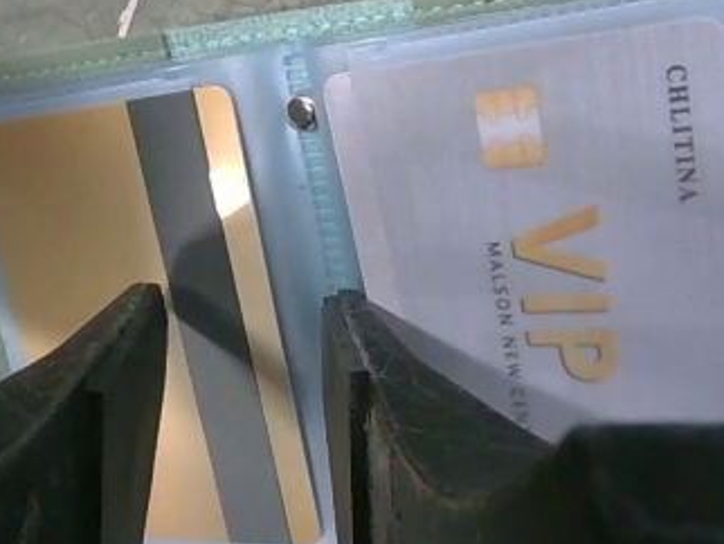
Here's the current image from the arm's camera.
Find the real distance, not the image one, between the spot at (356, 493) and the spot at (291, 311).
2.0 inches
Distance of the spot at (356, 493) from the lens?
4.4 inches
How far does the camera sit from the spot at (291, 311)?
6.2 inches
Quick sanity check: the spot at (567, 120) more than 3 inches out from the camera?
Yes
